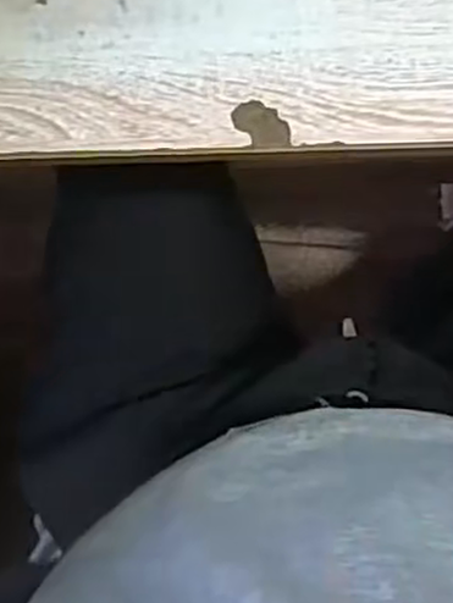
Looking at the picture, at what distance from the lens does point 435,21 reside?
1.222 feet

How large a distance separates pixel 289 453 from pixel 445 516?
0.081m

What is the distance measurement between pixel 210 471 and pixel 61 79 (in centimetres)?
20.0

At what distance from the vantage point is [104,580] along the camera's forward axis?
0.387m

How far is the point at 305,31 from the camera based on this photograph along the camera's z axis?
14.60 inches

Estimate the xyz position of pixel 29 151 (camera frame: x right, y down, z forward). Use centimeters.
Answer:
(-8.7, -6.6, 36.8)

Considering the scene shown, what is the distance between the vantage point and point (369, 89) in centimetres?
37.2

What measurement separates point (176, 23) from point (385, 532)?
23.0cm

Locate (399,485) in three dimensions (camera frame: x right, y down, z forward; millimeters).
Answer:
(73, 77, 390)

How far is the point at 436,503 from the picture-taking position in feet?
1.234

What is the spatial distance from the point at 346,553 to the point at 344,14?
224mm

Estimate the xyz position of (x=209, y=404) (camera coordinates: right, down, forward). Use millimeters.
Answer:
(-11, 57, 503)

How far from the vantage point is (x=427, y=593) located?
32.9 cm

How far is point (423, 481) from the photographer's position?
1.283 feet

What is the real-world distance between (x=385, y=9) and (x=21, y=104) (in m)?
0.168

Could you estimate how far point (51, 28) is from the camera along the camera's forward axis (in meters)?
0.366

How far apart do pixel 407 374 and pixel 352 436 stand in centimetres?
9.2

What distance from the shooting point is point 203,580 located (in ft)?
1.180
